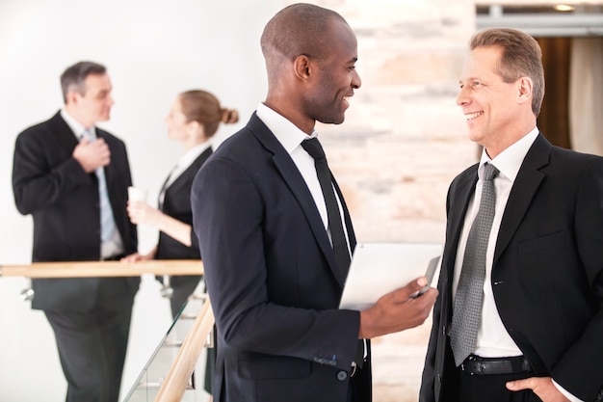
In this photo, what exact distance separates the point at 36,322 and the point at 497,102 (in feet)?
6.55

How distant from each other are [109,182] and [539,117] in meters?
3.17

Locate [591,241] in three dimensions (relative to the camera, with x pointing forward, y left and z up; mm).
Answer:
(1961, -739, -103)

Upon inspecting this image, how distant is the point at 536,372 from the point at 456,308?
28cm

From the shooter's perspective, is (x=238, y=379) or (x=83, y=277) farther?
(x=83, y=277)

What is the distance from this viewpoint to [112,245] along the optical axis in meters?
4.66

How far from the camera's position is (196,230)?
1.78m

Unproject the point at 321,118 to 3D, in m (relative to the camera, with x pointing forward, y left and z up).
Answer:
(1.92, -0.05, 0.21)

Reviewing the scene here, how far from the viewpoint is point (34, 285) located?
3.50 m

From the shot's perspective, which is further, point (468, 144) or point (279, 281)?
point (468, 144)

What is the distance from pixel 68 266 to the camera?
3846mm

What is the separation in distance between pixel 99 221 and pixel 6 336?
169cm

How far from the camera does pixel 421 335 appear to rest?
4.66m

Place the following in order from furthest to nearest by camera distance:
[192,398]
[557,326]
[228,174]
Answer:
[192,398], [557,326], [228,174]

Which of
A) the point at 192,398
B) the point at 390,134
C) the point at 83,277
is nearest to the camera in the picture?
the point at 192,398

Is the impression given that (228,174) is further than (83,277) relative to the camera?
No

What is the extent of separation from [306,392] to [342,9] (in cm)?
317

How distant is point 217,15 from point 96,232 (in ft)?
4.94

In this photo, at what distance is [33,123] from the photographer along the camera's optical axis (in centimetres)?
464

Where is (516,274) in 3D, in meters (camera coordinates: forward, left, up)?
(2.05, -0.57, -0.19)

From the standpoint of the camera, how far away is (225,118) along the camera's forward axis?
4695 millimetres

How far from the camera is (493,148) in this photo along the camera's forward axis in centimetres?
226

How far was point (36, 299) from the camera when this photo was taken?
10.8 feet
